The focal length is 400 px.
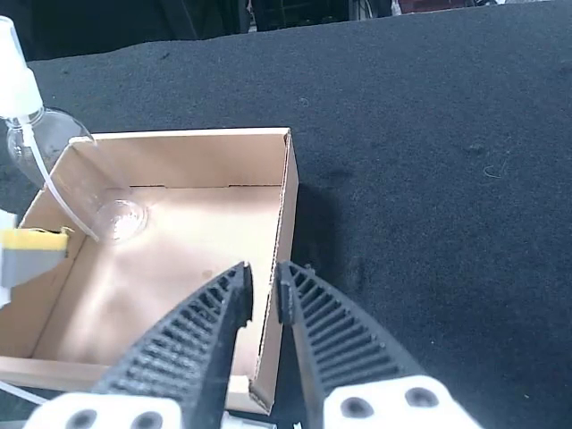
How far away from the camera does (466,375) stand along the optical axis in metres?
0.212

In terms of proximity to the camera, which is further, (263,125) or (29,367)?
(263,125)

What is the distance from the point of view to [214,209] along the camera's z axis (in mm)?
308

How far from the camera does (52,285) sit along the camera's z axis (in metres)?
0.283

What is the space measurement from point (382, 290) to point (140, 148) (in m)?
0.191

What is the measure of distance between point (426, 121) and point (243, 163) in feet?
0.488

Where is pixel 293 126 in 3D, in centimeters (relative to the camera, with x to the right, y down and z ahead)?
(1.0, -7.0, 34.1)

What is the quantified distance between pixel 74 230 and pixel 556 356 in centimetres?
31.2

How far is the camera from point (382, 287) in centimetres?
24.7

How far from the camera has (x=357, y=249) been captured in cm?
26.5

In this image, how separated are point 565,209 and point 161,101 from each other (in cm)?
34.0

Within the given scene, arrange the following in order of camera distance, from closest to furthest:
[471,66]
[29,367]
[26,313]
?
[29,367] → [26,313] → [471,66]

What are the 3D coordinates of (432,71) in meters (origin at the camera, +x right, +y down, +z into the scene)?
(0.130, -0.119, 0.351)

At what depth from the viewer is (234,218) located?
300 mm

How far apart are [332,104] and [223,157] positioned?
11.8cm

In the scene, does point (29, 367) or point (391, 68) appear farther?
point (391, 68)

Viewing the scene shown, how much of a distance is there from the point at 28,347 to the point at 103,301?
0.174ft

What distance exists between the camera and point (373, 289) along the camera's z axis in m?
0.247

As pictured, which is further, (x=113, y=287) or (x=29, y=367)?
(x=113, y=287)

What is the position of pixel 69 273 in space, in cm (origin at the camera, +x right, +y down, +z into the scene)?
(-15.4, 4.7, 29.7)

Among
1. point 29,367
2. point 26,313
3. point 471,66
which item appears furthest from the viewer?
point 471,66

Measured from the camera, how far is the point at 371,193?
28.8cm

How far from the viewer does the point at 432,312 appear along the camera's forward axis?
23.4 cm
